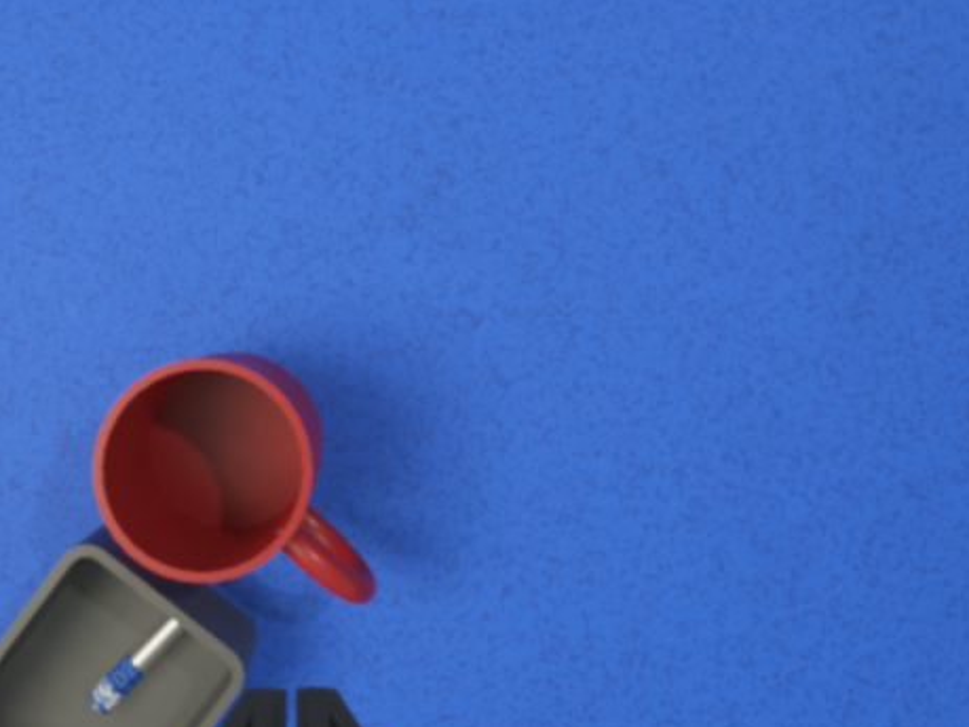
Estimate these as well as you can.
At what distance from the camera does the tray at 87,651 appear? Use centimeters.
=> 44.0 centimeters
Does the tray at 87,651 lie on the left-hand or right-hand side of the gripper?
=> Left
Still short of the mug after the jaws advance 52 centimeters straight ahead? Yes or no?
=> No
